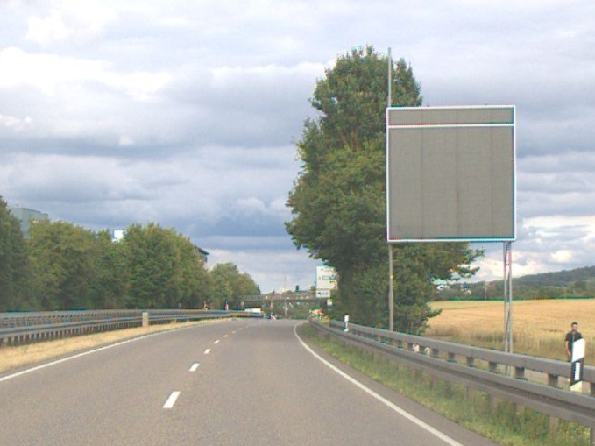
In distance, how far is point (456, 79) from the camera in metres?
40.0

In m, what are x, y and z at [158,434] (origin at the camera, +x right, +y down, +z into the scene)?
(-1.64, 2.36, 16.47)

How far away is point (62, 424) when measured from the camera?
17.6 m

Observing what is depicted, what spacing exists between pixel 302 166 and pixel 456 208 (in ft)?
118

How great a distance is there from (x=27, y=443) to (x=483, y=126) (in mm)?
26610

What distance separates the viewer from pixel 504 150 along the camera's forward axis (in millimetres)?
39938

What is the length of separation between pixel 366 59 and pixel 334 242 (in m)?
10.0

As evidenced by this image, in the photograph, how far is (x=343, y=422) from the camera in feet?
60.9

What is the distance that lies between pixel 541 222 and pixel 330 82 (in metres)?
29.9

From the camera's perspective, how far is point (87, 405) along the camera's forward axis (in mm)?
20814

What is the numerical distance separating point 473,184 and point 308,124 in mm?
28101

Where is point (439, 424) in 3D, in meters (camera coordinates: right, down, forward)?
(1.87, 2.53, 18.63)

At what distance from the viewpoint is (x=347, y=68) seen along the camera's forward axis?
67165 mm

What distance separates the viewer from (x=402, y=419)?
62.8 ft

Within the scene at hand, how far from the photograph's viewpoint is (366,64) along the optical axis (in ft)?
222

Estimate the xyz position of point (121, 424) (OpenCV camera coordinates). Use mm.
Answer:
(-2217, 2420, 17659)

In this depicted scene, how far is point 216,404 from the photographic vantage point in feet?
70.4
